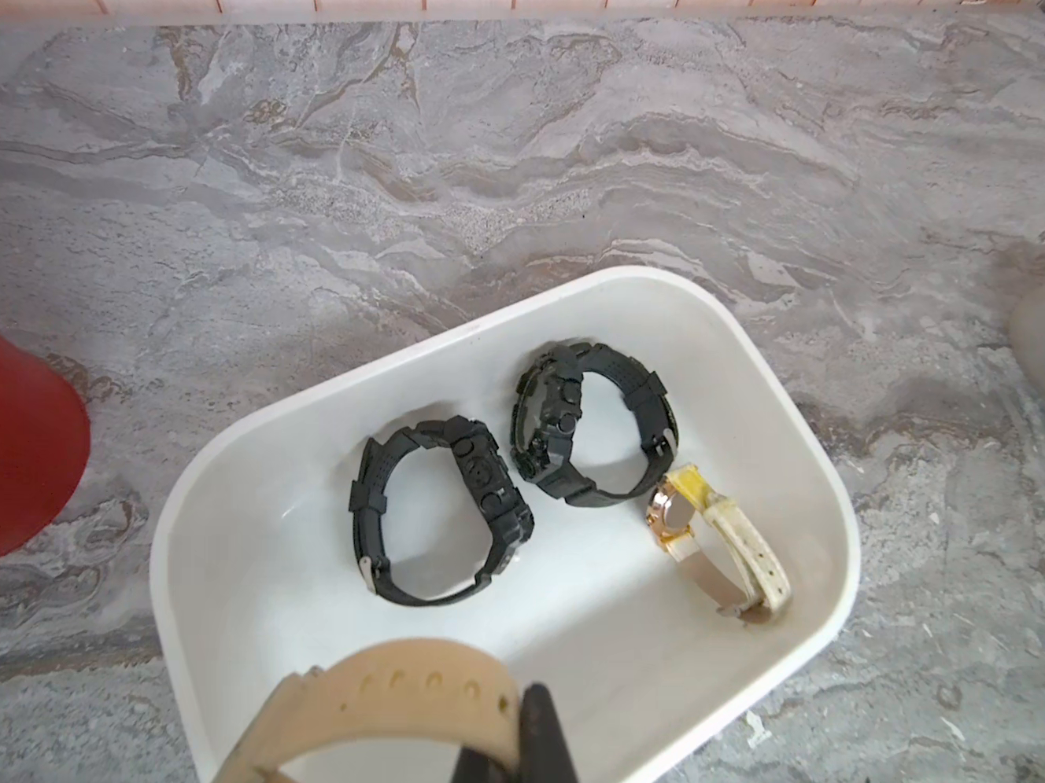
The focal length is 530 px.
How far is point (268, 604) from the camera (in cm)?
21.8
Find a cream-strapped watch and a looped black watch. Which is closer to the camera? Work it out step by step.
Cream-strapped watch: pixel (682, 498), depth ≈ 24.2 cm
Looped black watch: pixel (462, 433), depth ≈ 21.3 cm
Depths: 21.3 < 24.2
Closer: looped black watch
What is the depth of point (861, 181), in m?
0.366
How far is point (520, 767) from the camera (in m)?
0.074
